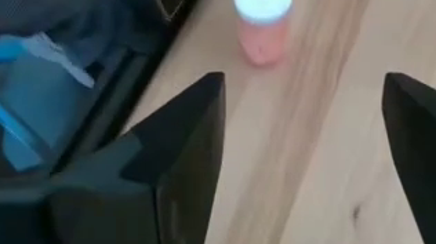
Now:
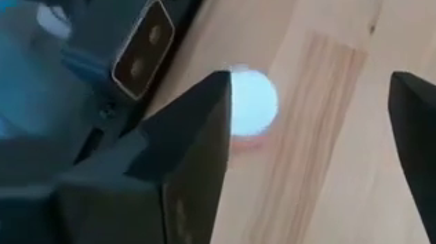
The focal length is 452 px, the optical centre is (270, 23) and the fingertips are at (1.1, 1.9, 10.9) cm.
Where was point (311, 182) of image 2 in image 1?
[319, 107]
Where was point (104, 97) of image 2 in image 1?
[137, 19]
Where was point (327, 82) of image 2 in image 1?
[336, 16]
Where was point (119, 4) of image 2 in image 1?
out of view
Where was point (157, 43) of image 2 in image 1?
out of view
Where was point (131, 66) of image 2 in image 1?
out of view
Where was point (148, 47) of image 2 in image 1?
out of view
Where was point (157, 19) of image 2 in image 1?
out of view
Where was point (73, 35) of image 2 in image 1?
out of view
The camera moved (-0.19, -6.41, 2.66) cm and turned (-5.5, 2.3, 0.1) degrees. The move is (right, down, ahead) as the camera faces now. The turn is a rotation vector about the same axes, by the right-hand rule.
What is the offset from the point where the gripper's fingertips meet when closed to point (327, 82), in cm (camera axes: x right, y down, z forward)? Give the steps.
In image 1: (336, 16)
Lens distortion: small
Without the rotation = (336, 16) rotated by (5.5, -2.3, -0.1) degrees = (318, -28)
Disparity in y = -28 − 82 = -110 px
Pixels from centre = -28 − 23 = -51 px
Depth = (focal length × move down − pixels from centre × move ahead) / disparity = (452 × (-6.41) − (-51) × 2.66) / (-110) = (-2897.32 − (-135.66)) / (-110) = -2761.66 / (-110) = 25.1 cm
Right of the camera = (x − centre x) × depth / focal length = (327 − 270) × 25.1 / 452 = 3.2 cm
Down from the camera = (y − centre y) × depth / focal length = (82 − 23) × 25.1 / 452 = 3.3 cm
From the fingertips = (right, down, depth) − fingertips = (3.2, 3.3, 25.1) − (1.1, 1.9, 10.9) = (2.1, 1.4, 14.2) cm
Is that point where the fingertips would close? no
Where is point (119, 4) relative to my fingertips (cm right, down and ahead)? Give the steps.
In image 1: out of view, so can't triangulate
Estimated depth ≈ 19.9 cm
Right of the camera = (x − centre x) × depth / focal length = (119 − 270) × 19.9 / 452 = -6.6 cm
Down from the camera = (y − centre y) × depth / focal length = (4 − 23) × 19.9 / 452 = -0.8 cm
From the fingertips = (right, down, depth) − fingertips = (-6.6, -0.8, 19.9) − (1.1, 1.9, 10.9) = (-7.7, -2.7, 9.0) cm
Is that point where the fingertips would close? no
